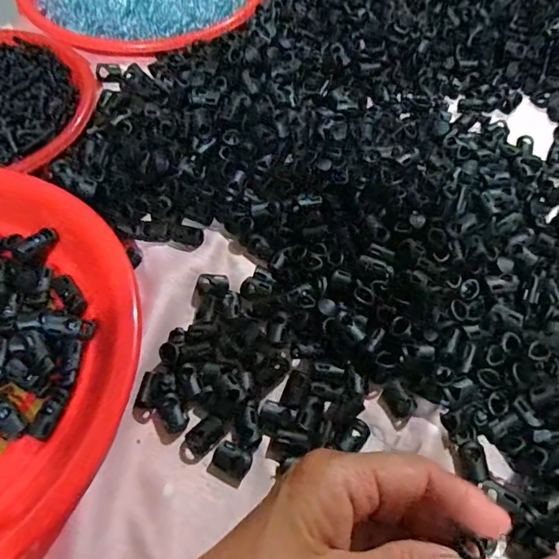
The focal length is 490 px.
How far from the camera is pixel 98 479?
0.854ft

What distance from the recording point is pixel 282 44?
1.260 feet

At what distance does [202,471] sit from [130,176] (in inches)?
7.73

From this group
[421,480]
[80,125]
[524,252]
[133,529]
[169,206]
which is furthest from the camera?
[80,125]

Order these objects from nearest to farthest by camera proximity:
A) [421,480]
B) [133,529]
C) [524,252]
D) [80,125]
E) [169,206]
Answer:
[421,480] → [133,529] → [524,252] → [169,206] → [80,125]

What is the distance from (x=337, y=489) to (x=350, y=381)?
8.4 centimetres

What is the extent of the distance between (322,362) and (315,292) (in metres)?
0.05

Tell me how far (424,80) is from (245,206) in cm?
20.3

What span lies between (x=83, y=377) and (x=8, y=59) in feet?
0.88

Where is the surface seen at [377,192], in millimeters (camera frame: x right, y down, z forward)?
(67, -59, 326)

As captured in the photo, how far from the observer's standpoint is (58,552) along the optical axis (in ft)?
0.79

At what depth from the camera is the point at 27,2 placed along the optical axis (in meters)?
0.43

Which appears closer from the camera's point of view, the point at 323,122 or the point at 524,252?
the point at 524,252

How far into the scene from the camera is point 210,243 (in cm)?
33.0

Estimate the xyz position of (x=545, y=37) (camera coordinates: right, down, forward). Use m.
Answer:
(0.234, -0.213, 0.409)

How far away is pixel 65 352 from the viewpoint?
0.29 m

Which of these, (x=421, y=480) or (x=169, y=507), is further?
(x=169, y=507)

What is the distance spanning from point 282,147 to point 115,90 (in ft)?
0.50

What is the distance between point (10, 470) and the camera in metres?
0.27

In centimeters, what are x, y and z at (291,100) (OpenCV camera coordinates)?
(0.9, -13.4, 35.8)

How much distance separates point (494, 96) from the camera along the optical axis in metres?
0.41

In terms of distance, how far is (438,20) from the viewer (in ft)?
1.34

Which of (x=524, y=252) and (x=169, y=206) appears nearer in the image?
(x=524, y=252)
